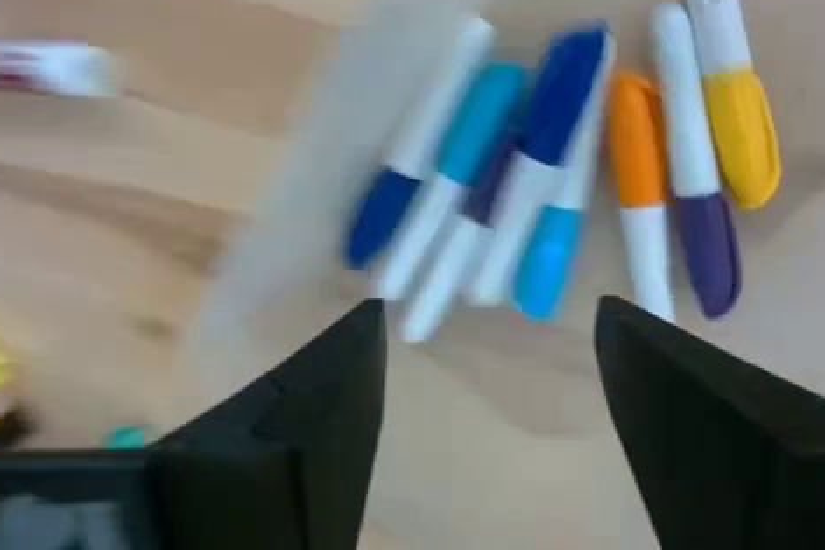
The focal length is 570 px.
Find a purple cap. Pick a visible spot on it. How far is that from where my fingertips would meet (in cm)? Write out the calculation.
Where the fingertips would meet: at (502, 329), depth ≈ 10.9 cm
Purple cap: at (706, 232), depth ≈ 15.9 cm
Forward = object depth − fingertip depth = 15.9 − 10.9 = 5.0 cm
Right of the fingertips ≈ 6.2 cm
Down from the fingertips ≈ -1.9 cm
Total distance = √(forward² + right² + down²) = √(5.0² + 6.2² + (-1.9)²) = 8.2 cm
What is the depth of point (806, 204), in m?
0.16
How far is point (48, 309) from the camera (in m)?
0.25
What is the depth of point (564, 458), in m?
0.20
